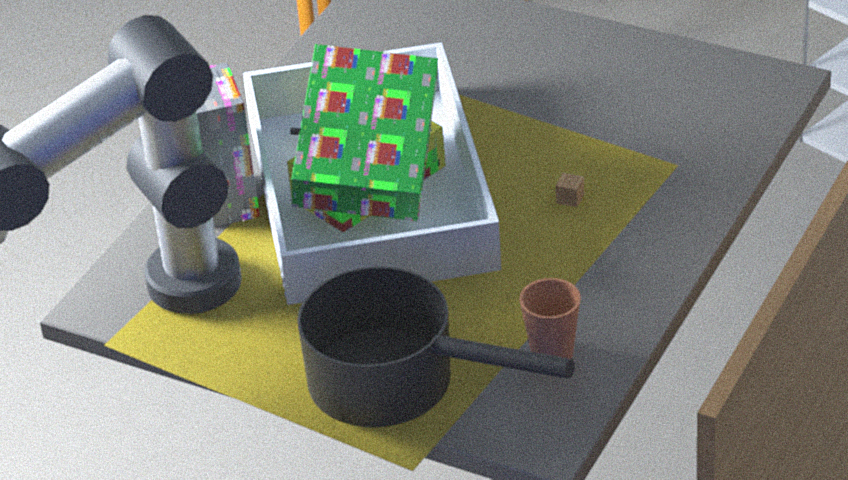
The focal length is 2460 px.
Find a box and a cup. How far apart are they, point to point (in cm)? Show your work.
Box: pixel (365, 133), depth ~ 296.4 cm
Cup: pixel (551, 316), depth ~ 276.0 cm
Difference across the image ~ 30.2 cm
Depth difference = 296.4 - 276.0 = 20.4 cm
Distance = sqrt(difference across the image**2 + depth difference**2) = sqrt(30.2**2 + 20.4**2) = 36.4 cm
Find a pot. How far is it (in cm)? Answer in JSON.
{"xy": [387, 333], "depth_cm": 287.6}
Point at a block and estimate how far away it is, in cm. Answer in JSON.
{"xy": [569, 190], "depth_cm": 302.8}
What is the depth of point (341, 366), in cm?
270.8
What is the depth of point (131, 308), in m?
2.946
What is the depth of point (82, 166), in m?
4.507
